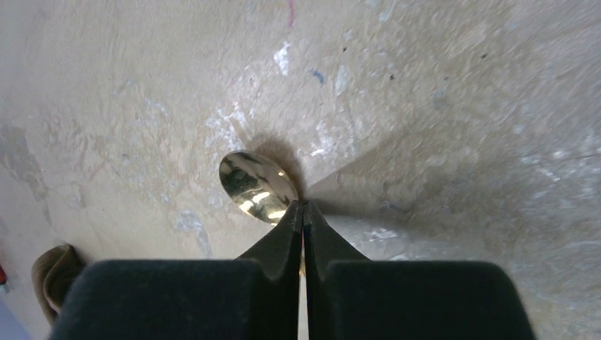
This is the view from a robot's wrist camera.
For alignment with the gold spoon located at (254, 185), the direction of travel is left.
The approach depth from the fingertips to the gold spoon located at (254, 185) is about 7 mm.
